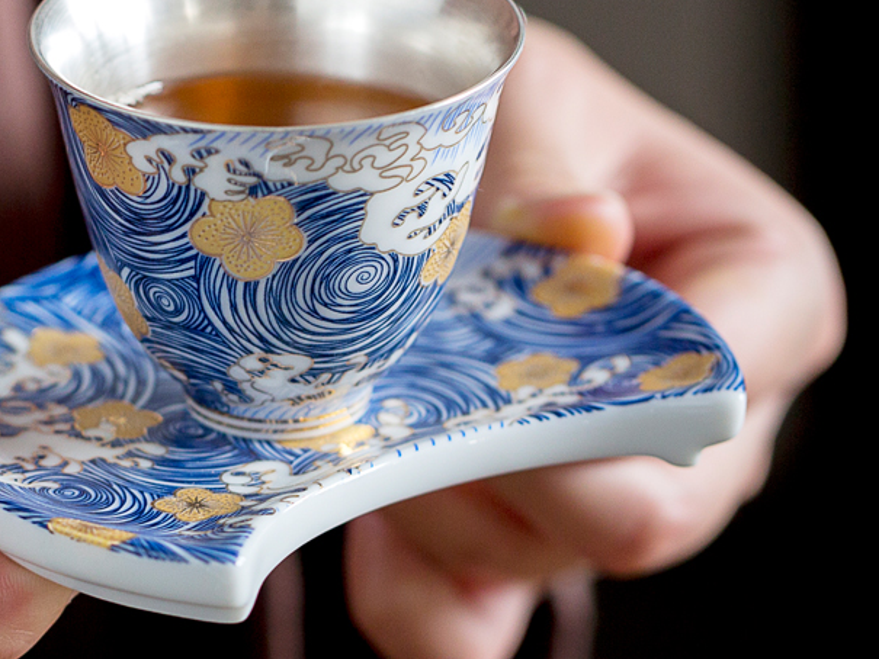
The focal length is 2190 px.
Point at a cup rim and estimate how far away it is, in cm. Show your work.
Pixel: (272, 127)
Endpoints: (32, 42), (523, 32)
Span in pixels = √((523 - 32)² + (42 - 32)²) = 491 px
True span ≈ 6.5 cm
Distance = focal length · true span / span in pixels = 2190 · 6.5 / 491 = 29.0 cm
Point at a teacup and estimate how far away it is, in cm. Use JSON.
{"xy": [278, 201], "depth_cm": 28.2}
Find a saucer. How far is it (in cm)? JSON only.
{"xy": [254, 502], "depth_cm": 28.6}
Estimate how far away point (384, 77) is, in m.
0.326
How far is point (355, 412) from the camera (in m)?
0.310
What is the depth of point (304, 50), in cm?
32.9
